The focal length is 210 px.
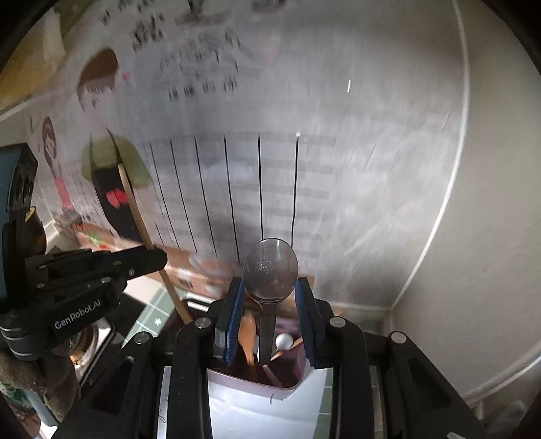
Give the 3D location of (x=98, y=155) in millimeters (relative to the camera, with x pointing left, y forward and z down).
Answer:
(332, 282, -142)

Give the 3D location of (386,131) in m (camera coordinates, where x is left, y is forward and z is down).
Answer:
(-0.114, 0.164, -0.096)

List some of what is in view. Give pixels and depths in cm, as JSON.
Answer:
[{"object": "steel spoon", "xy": [271, 270], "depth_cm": 13.9}, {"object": "purple holder", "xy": [287, 378], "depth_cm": 19.3}]

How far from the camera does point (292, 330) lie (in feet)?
0.79

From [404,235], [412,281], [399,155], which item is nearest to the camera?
[399,155]

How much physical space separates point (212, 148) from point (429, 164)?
0.804 feet

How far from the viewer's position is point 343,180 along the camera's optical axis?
0.680ft

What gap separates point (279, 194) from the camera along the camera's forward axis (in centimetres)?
23.9

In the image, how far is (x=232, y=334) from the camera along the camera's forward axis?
7.8 centimetres

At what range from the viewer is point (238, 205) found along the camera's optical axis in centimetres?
26.3

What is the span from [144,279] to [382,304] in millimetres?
515

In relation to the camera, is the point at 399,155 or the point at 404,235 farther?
the point at 404,235

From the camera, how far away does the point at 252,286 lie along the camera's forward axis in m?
0.14

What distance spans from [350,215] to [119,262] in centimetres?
23.1

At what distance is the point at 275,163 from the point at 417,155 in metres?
0.15

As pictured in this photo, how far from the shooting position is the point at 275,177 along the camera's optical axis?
0.23 metres

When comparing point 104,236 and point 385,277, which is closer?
point 385,277

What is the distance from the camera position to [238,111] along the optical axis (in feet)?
0.63
